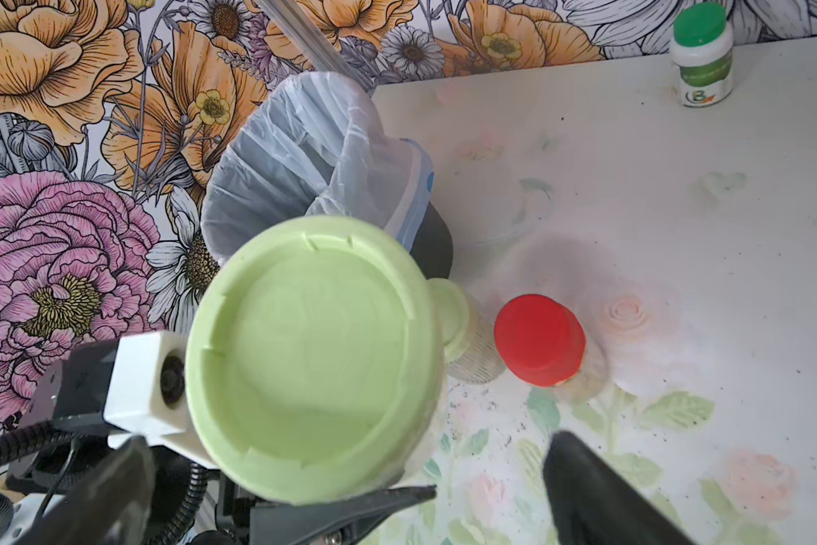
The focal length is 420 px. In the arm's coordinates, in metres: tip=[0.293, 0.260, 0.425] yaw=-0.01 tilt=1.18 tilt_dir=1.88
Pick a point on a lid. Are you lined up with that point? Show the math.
Lid: at (310, 358)
Going straight down, the gripper lands at: (384, 458)
Gap right in the image: about -0.016 m
Gap up in the image: about 0.023 m
Image right, in the arm's axes = (cos(yaw), sin(yaw)) = (cos(-0.01), sin(-0.01)) = (1.000, -0.010)
Image up, in the arm's axes = (-sin(yaw), cos(yaw)) = (0.010, 1.000)
Move = gap right * image right + gap up * image up = -0.016 * (1.000, -0.010) + 0.023 * (0.010, 1.000) = (-0.016, 0.023) m
Target = tip + move = (0.293, 0.260) + (-0.016, 0.023) = (0.277, 0.283) m
Distance to move = sqrt((-0.016)^2 + 0.023^2) = 0.028 m
Lined up (within 0.02 m)? 0.028 >= 0.02, so no
